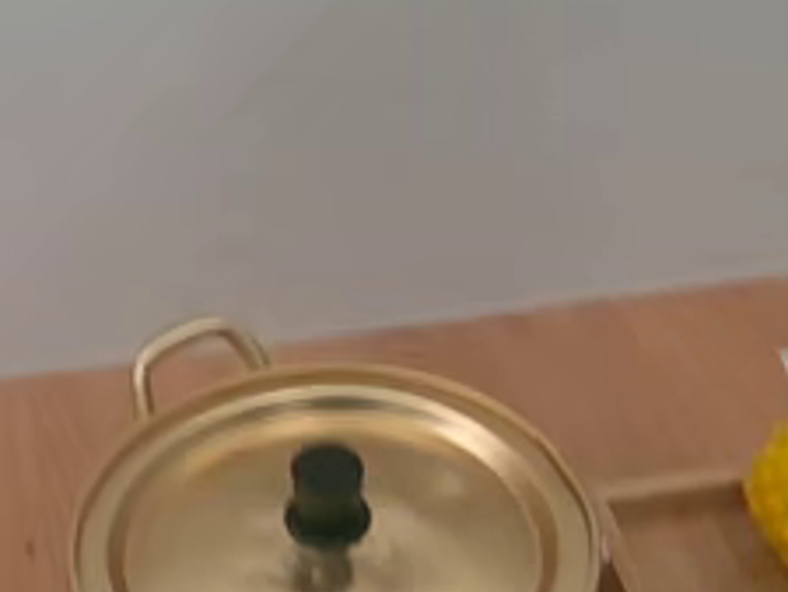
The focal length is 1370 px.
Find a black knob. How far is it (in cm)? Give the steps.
Position in the image: (327, 513)
Edge pixels: (327, 443), (327, 551)
Size in pixels = 551 − 443 = 108 px
True size ≈ 3.5 cm
Depth = focal length × true size / size in pixels = 1370 × 3.5 / 108 = 44.4 cm
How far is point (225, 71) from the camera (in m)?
0.557
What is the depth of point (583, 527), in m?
0.437
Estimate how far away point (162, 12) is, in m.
0.537
